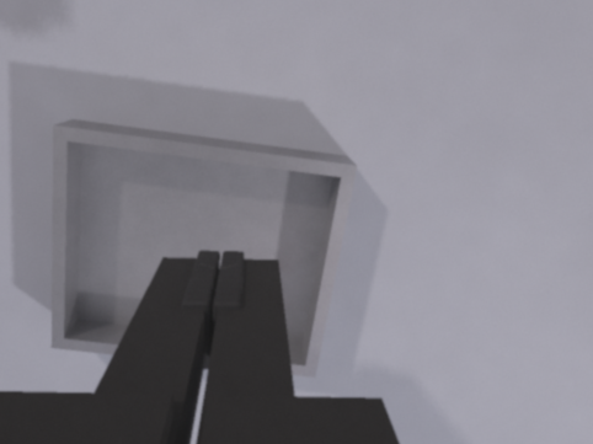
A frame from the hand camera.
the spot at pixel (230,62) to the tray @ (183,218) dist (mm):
57
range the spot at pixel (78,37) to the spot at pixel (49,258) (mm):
82
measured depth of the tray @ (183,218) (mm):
179
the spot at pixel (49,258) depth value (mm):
183
